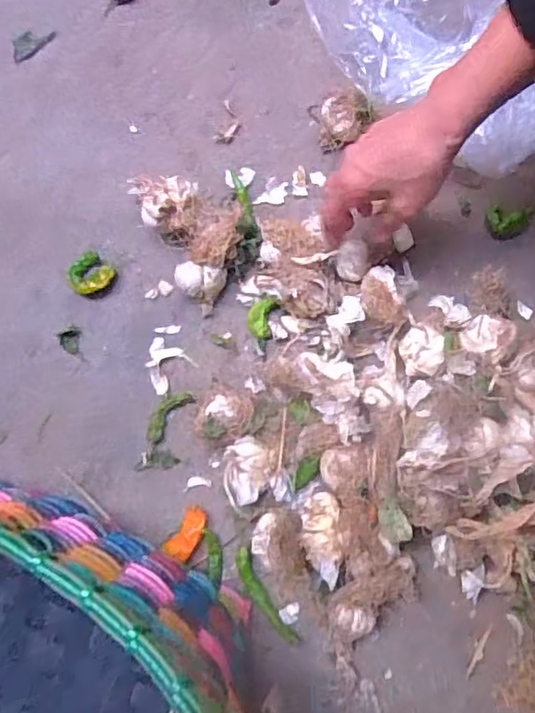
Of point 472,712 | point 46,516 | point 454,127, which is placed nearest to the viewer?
point 454,127

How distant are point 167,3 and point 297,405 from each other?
44.5 cm

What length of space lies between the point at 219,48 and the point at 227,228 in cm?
21.9

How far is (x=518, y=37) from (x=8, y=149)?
0.508 metres

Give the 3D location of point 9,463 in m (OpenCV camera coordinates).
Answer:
(-0.214, 0.081, 0.574)

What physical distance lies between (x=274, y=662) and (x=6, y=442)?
28.9 cm

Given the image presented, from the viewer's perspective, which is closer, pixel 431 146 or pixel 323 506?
pixel 431 146

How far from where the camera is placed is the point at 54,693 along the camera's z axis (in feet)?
1.768

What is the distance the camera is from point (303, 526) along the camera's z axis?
20.36 inches

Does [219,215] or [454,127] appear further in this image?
[219,215]

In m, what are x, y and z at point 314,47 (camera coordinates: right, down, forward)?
(0.049, -0.328, 0.580)

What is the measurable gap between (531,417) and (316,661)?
10.07 inches

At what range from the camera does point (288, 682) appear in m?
0.519

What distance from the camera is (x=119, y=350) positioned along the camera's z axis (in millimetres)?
580

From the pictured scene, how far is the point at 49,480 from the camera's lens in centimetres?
56.6

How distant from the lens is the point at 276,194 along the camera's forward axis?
22.54 inches

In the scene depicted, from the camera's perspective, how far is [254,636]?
0.528m

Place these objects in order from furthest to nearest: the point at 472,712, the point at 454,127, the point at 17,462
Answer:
the point at 17,462 > the point at 472,712 > the point at 454,127

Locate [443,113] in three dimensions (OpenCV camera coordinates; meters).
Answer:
(0.117, -0.163, 0.363)

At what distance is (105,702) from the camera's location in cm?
53.4

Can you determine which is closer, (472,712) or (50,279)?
(472,712)

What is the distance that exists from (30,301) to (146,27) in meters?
0.304

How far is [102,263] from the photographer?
58.6 cm
